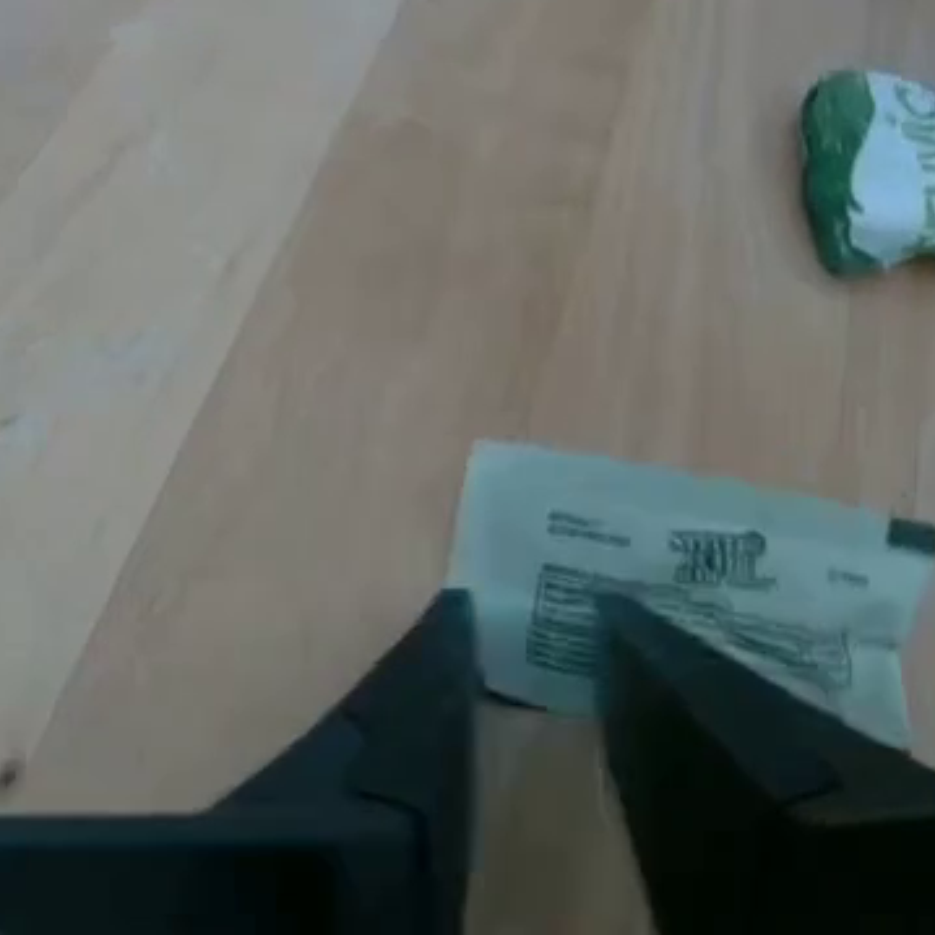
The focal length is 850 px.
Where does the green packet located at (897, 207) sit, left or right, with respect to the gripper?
Going by the photo, right.
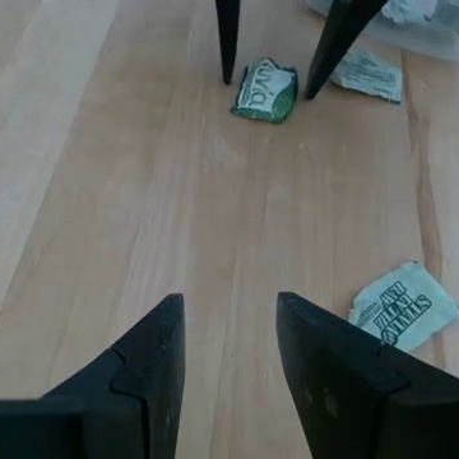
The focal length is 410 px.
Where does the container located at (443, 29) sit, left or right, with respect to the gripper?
Going by the photo, right.
